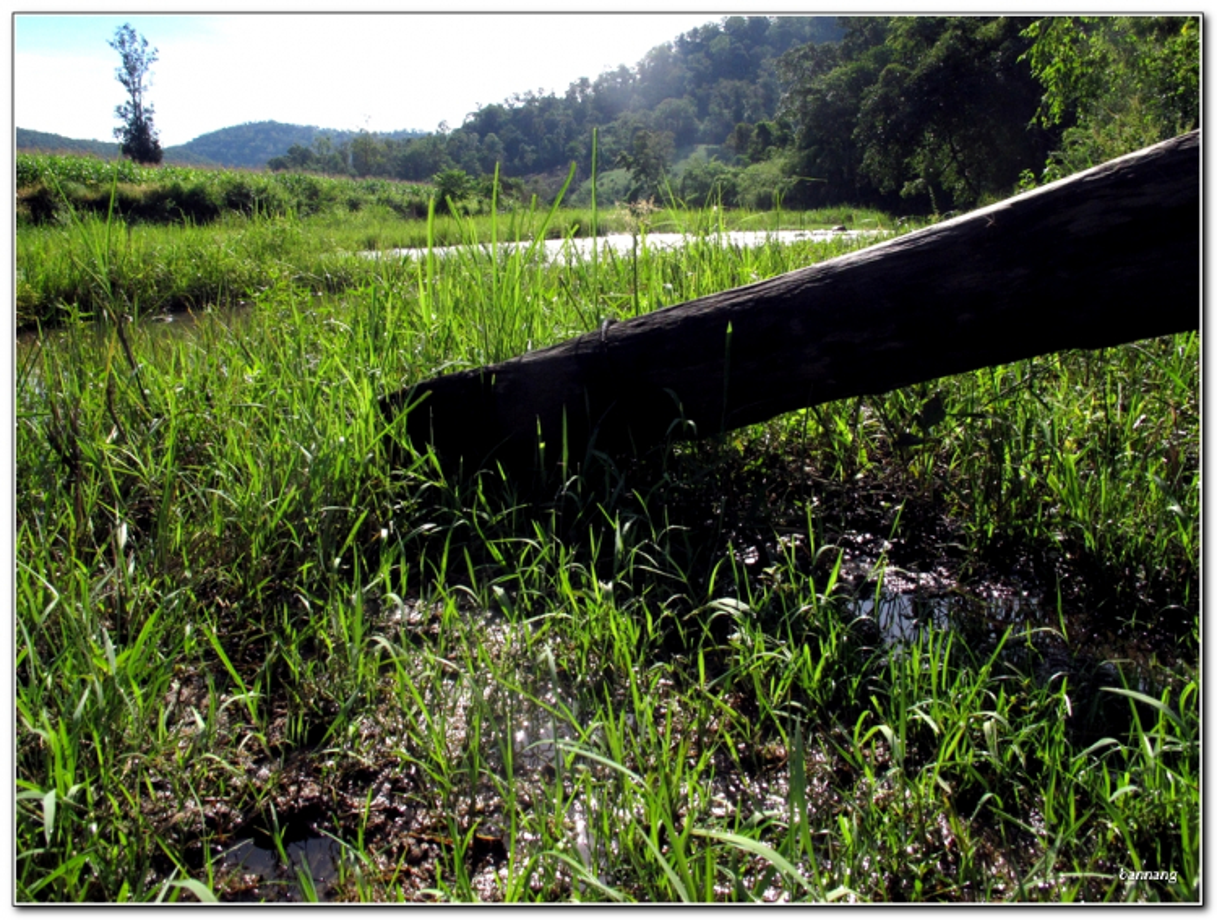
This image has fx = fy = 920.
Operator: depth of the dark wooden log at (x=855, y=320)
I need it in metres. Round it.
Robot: approximately 2.0 m
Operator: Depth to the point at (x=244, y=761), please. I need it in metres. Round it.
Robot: approximately 1.6 m
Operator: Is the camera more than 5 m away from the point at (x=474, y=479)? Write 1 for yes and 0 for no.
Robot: 0
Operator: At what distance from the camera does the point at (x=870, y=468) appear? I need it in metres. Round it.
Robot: approximately 2.5 m
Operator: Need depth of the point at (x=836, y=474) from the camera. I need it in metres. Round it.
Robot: approximately 2.5 m
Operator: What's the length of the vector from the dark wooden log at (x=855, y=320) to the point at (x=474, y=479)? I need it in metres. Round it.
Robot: approximately 1.0 m
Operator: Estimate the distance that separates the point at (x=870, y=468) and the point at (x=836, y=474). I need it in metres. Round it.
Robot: approximately 0.1 m
